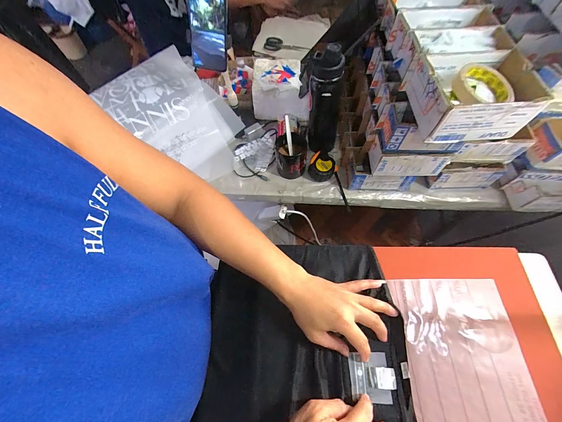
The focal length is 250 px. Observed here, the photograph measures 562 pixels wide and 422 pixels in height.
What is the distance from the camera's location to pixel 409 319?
0.398 metres

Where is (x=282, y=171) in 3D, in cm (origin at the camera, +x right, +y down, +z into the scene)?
(0.4, -10.8, 68.5)

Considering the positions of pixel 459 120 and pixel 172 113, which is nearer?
pixel 459 120

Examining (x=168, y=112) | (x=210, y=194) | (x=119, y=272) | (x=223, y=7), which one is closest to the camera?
(x=119, y=272)

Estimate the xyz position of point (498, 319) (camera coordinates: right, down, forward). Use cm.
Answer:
(33.9, 16.9, 38.6)

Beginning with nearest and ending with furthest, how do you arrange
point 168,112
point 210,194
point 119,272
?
point 119,272, point 210,194, point 168,112

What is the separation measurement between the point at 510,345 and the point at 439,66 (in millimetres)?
468

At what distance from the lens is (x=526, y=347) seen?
0.379m

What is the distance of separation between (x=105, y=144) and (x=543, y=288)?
67.8 centimetres

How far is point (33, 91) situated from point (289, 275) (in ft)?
1.037

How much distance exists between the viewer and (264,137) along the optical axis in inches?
30.05

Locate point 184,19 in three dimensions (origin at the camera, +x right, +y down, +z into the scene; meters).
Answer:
(-0.449, -0.889, 1.152)

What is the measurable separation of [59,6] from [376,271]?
2.079 meters

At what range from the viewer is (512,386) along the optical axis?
35.2 cm

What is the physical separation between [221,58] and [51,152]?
0.461 m

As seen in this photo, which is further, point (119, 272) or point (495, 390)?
point (495, 390)

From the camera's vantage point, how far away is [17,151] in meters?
0.154

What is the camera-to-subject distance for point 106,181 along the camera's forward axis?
20.7cm

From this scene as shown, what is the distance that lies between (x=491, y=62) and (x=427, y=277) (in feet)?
1.283

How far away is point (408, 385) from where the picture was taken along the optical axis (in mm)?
349

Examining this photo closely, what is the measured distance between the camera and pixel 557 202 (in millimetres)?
563

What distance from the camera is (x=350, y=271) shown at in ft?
1.434

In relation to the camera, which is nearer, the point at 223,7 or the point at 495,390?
the point at 495,390
